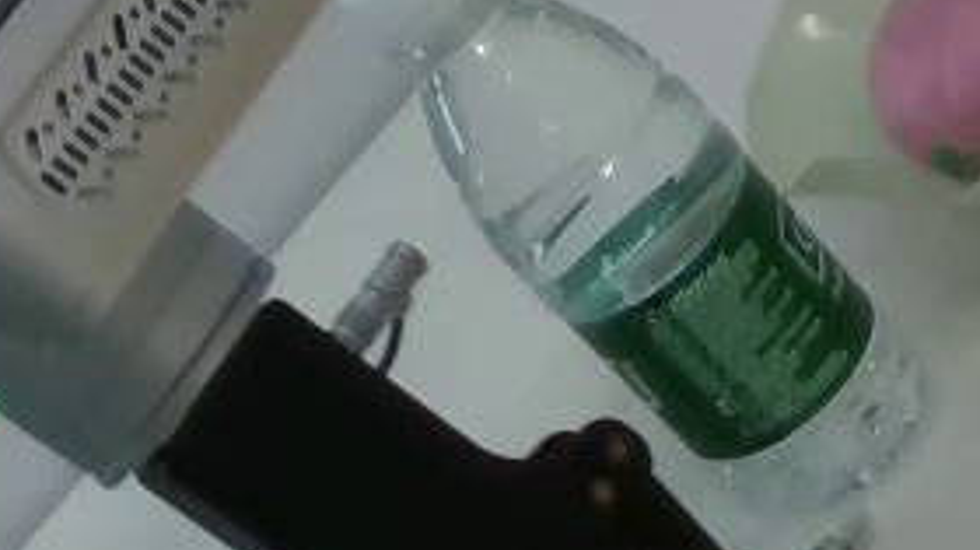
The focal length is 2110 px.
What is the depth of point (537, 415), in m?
0.684
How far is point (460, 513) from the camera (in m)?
0.413
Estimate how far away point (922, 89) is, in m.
0.545
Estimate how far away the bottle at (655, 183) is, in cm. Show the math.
Real size ≈ 5.9 cm
Endpoints: (534, 289), (722, 126)
Size in pixels = √((722 − 534)² + (289 − 126)²) = 249 px
Depth = focal length × real size ÷ size in pixels = 2110 × 5.9 ÷ 249 = 50.0 cm
